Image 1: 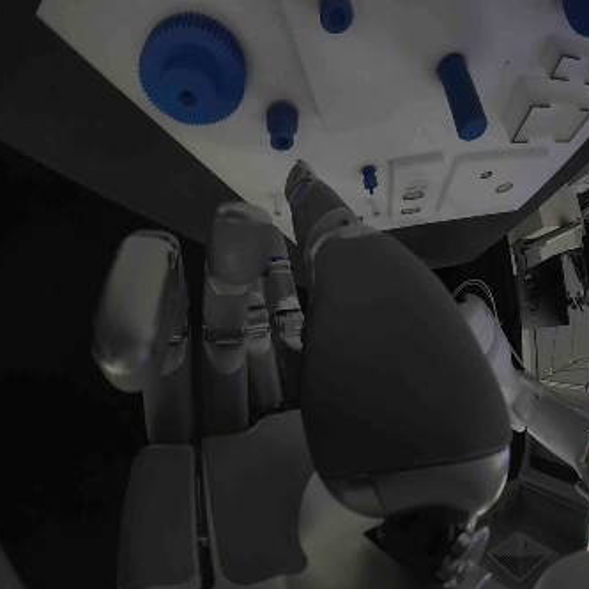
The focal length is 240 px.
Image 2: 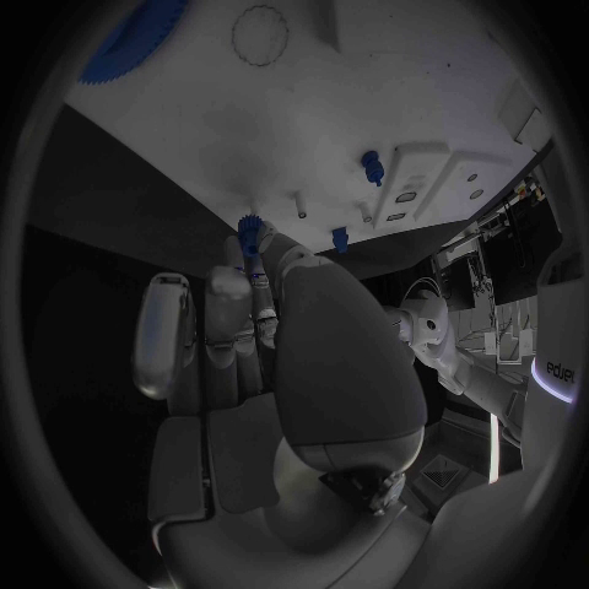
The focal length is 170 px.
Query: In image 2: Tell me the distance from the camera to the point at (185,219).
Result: About 13.4 centimetres
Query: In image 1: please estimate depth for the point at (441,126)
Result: About 14.4 centimetres
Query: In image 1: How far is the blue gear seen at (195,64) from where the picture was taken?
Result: About 8.9 centimetres
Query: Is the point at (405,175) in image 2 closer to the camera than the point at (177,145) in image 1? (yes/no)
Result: Yes
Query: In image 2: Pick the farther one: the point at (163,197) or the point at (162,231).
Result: The point at (162,231)
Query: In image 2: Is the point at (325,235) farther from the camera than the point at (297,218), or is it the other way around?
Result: The point at (325,235)
